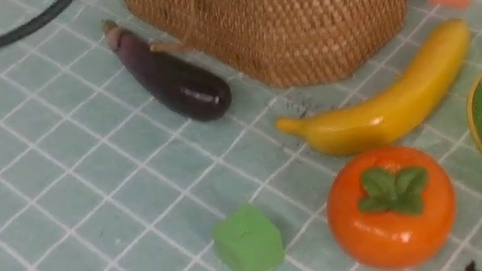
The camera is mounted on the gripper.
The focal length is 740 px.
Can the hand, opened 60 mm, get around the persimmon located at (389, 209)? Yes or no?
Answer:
no
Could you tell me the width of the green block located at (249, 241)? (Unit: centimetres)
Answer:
4.6
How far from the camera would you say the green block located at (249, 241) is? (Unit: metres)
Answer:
0.503
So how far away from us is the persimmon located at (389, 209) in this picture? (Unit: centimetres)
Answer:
47.3
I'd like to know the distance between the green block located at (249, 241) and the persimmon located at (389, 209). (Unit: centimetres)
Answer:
9.6
